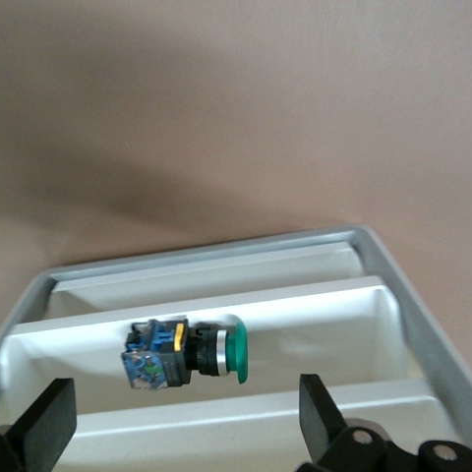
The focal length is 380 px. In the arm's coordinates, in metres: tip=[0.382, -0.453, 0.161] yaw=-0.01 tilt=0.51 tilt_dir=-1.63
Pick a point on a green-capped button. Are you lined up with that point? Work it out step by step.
Green-capped button: pixel (186, 355)
Going straight down, the gripper lands at: (204, 199)
Error right in the image ≈ -0.009 m
Error up in the image ≈ -0.049 m
Image right, in the arm's axes = (cos(yaw), sin(yaw)) = (cos(-0.01), sin(-0.01)) = (1.000, -0.010)
Image up, in the arm's axes = (-sin(yaw), cos(yaw)) = (0.010, 1.000)
Move = error right × image right + error up × image up = -0.009 × (1.000, -0.010) + (-0.049) × (0.010, 1.000) = (-0.009, -0.049) m
Target = tip + move = (0.382, -0.453) + (-0.009, -0.049) = (0.373, -0.502) m
Distance to move = √((-0.009)² + (-0.049)²) = 0.050 m
Lined up (within 0.02 m)? 0.050 ≥ 0.02, so no
